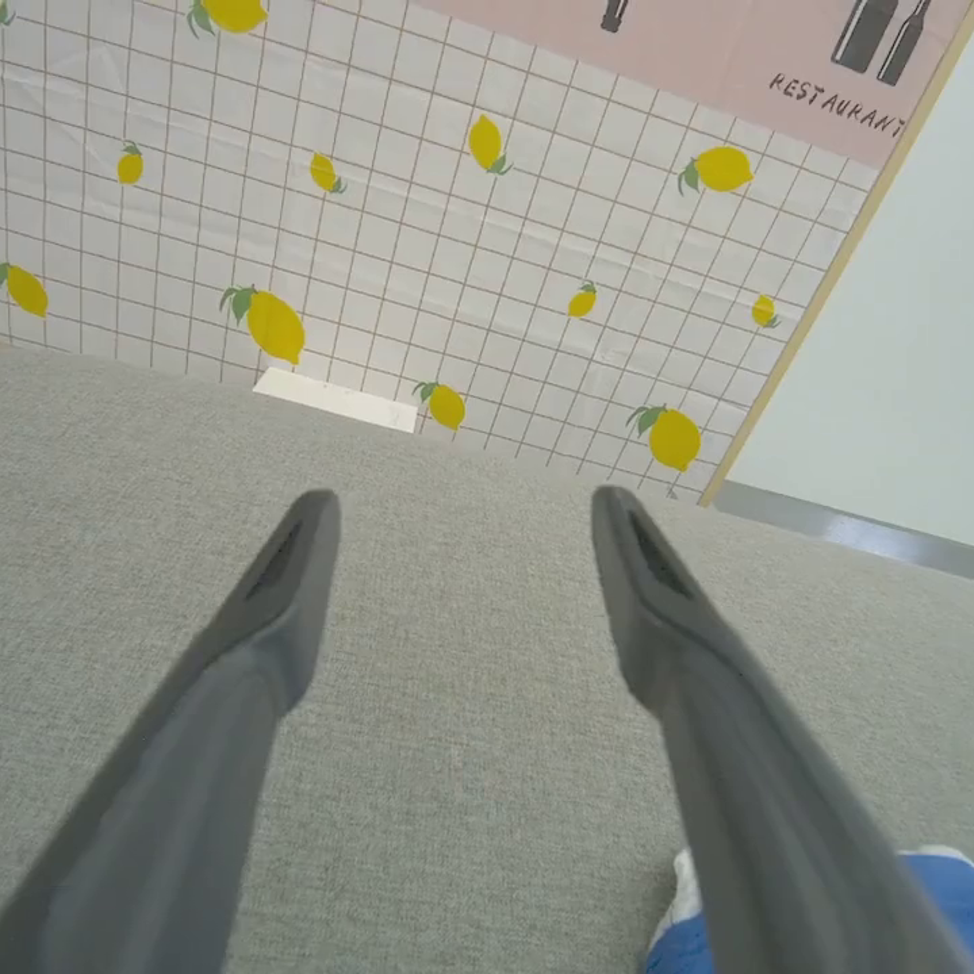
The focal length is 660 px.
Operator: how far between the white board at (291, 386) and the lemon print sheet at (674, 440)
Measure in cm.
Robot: 54.8 centimeters
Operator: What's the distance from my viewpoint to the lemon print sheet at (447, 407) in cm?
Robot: 93.9 centimeters
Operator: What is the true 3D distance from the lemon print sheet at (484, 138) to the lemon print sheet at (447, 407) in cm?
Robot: 35.0 centimeters
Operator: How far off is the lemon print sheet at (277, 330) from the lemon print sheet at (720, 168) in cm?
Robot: 58.9 centimeters
